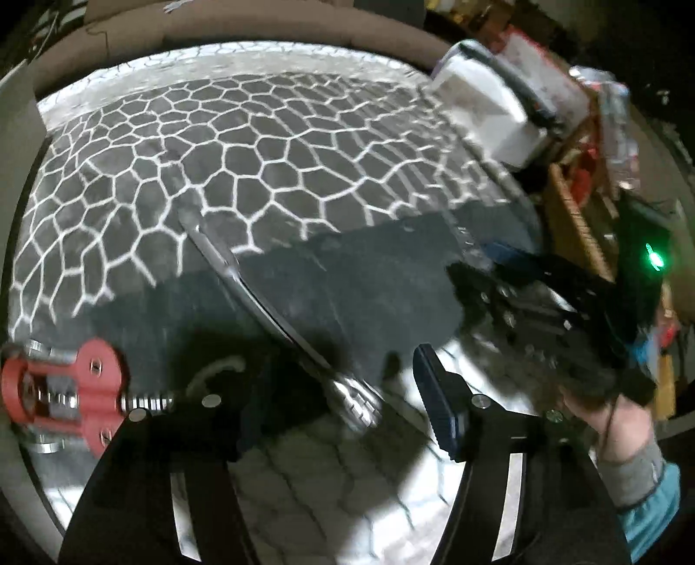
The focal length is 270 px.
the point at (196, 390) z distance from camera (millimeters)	106
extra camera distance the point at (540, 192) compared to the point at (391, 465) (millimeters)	176
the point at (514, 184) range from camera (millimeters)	261
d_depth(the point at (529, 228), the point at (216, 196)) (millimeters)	100
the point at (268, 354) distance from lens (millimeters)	125
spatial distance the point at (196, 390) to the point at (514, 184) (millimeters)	357
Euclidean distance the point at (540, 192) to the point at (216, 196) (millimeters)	396
